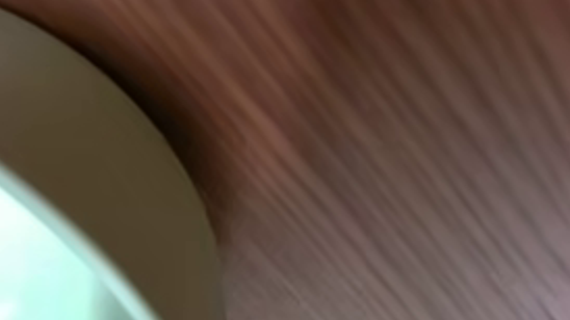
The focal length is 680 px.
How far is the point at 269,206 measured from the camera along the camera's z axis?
0.116m

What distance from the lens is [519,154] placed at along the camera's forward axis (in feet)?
0.358

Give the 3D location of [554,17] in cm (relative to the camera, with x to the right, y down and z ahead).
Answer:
(3.8, -2.0, 9.8)

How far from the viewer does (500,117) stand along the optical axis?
106 mm

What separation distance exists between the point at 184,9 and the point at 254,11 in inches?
0.42

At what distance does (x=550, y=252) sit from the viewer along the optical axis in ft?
0.386

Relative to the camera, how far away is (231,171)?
0.113 m

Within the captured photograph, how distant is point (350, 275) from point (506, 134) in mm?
37

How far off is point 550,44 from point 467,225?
1.30 inches

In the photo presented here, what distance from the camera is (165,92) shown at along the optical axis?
10.7 cm

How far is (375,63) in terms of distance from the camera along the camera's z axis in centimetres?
10.3

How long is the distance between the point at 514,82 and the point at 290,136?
3.5 cm

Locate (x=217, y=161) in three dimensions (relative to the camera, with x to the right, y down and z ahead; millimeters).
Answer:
(-11, 0, 112)

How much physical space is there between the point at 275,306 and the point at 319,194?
26mm

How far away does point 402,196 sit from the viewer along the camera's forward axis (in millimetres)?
114

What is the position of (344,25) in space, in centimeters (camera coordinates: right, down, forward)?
(0.9, -2.0, 10.0)

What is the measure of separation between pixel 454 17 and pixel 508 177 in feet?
0.094

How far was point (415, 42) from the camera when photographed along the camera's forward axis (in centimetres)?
10.1
